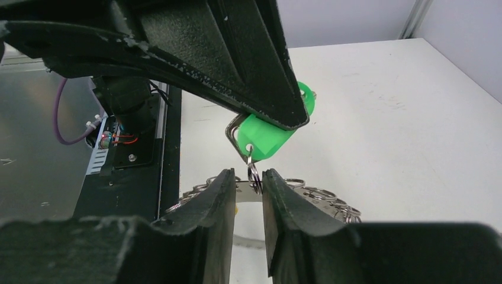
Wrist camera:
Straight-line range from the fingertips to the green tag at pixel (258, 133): 3.1 centimeters.
